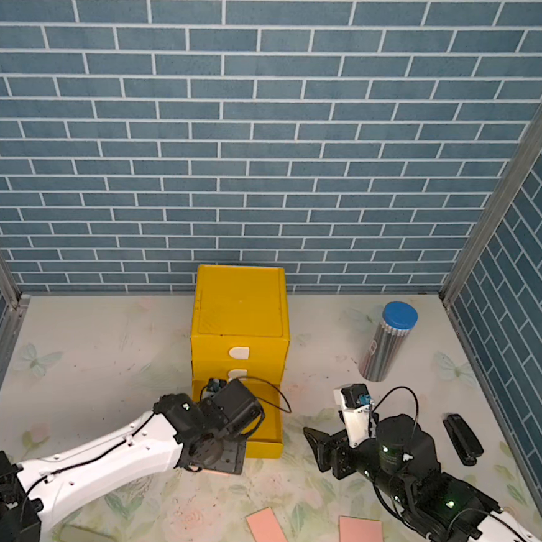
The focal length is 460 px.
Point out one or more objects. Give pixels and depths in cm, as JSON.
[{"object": "yellow three-drawer cabinet", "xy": [240, 330], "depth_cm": 87.1}, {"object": "translucent green eraser block", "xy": [76, 538], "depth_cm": 81.3}, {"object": "black stapler", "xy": [468, 447], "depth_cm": 92.5}, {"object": "blue-capped striped cylinder", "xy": [383, 350], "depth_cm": 98.2}]
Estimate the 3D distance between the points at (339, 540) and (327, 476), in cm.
12.4
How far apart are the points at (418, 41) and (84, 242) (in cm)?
81.2
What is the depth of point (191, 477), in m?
0.92
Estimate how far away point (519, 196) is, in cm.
100.2
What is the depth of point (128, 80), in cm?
85.2
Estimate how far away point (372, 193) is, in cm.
103.9
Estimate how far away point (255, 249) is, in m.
1.16
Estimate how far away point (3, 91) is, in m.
0.87
